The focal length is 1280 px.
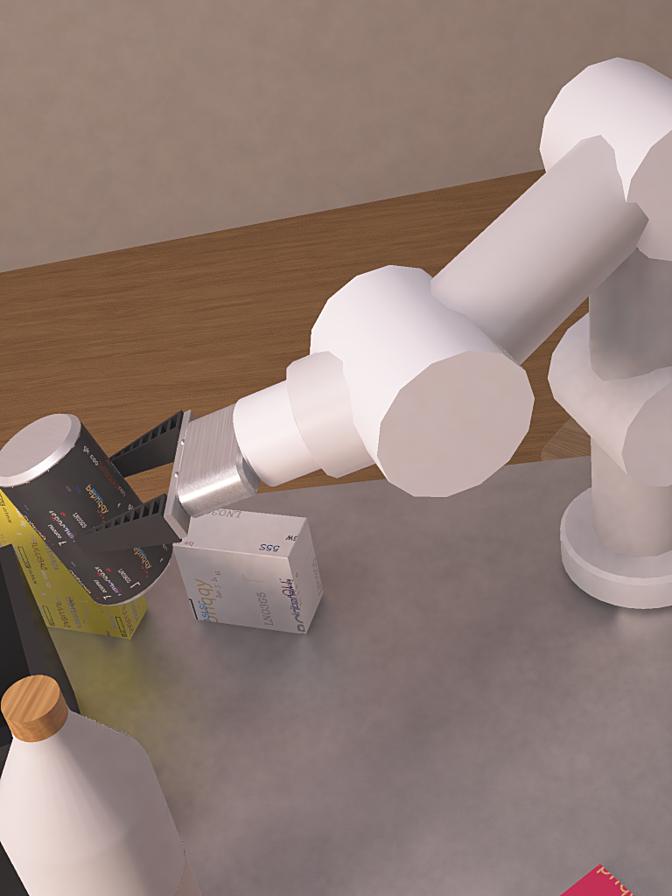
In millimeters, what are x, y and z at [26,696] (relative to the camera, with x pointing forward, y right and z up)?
(643, -155, -125)

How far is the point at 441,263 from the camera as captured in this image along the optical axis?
307.1cm

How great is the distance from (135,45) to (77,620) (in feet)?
7.325

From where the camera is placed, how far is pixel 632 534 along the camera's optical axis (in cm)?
102.2

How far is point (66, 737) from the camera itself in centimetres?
64.9

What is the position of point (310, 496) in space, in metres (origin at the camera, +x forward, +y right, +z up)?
(1.207, -0.024, -0.046)

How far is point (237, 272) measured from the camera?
3.178m

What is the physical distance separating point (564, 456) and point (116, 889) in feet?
3.896

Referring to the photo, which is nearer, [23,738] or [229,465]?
[23,738]

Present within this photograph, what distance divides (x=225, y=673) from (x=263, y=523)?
12.7cm

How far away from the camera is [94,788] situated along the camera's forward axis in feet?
2.154

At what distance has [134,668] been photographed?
3.511 feet

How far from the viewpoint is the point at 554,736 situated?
95.6 cm

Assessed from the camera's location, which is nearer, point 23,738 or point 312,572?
point 23,738

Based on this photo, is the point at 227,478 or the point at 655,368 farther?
the point at 655,368

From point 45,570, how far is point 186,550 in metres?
0.124

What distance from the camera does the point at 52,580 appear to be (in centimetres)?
107.6
